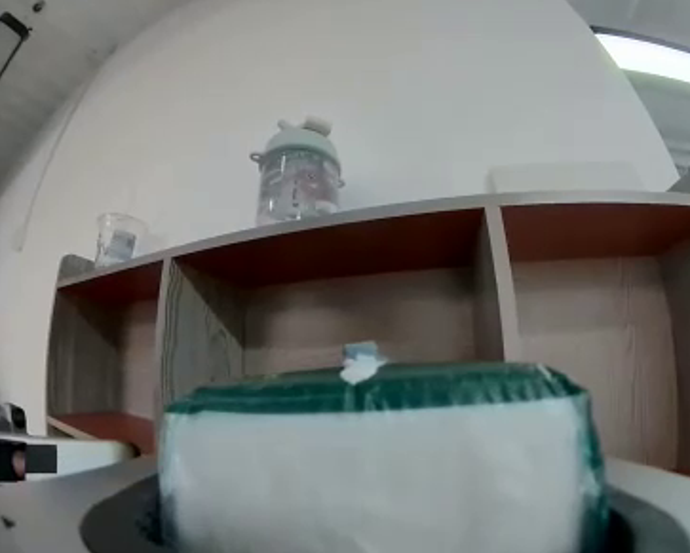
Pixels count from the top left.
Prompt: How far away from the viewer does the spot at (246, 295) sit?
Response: 0.39 meters.

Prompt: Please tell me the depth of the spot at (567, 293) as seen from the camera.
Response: 0.27 meters.

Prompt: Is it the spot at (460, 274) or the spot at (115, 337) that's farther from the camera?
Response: The spot at (115, 337).

